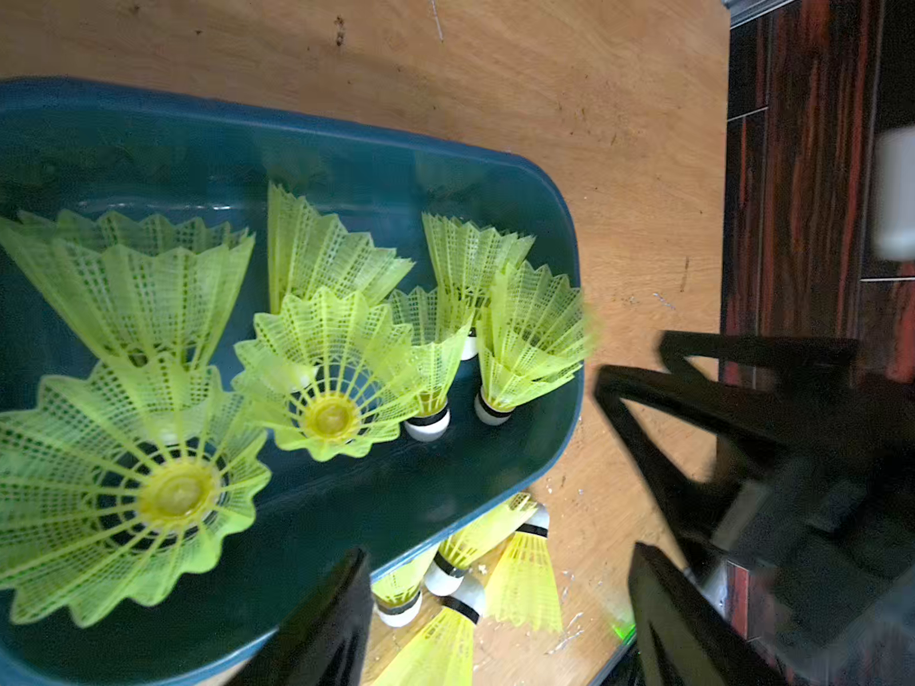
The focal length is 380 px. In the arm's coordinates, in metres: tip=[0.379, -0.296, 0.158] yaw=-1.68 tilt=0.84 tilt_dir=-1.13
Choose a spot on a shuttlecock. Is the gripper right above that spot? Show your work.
Shuttlecock: at (106, 541)
Spot straight below the gripper: (299, 435)
Error right in the image: about -0.070 m
Error up in the image: about -0.006 m
Image right, in the arm's axes = (cos(yaw), sin(yaw)) = (cos(-1.68), sin(-1.68)) = (-0.109, -0.994)
Image up, in the arm's axes = (-sin(yaw), cos(yaw)) = (0.994, -0.109)
Move = error right * image right + error up * image up = -0.070 * (-0.109, -0.994) + (-0.006) * (0.994, -0.109) = (0.002, 0.070) m
Target = tip + move = (0.379, -0.296) + (0.002, 0.070) = (0.381, -0.226) m
Length of the move = sqrt(0.002^2 + 0.070^2) = 0.070 m
Lined up (within 0.02 m)? 0.070 >= 0.02, so no
